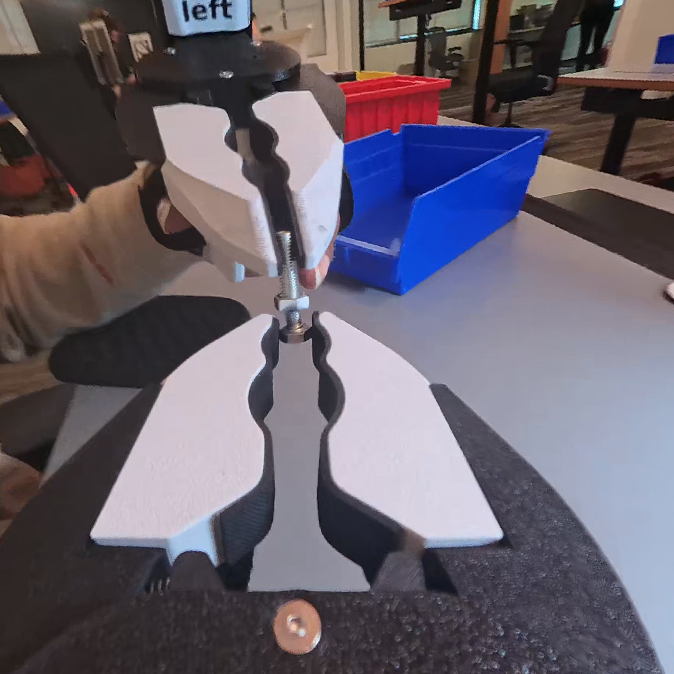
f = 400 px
Estimate depth: the surface at [501, 441].
Answer: Somewhere near 84 mm.
What's the straight distance from the surface at [131, 22] over to the surface at [329, 212]?
Answer: Just about 6158 mm.
Depth of the surface at [455, 522] from the viewer?
Answer: Depth: 68 mm.
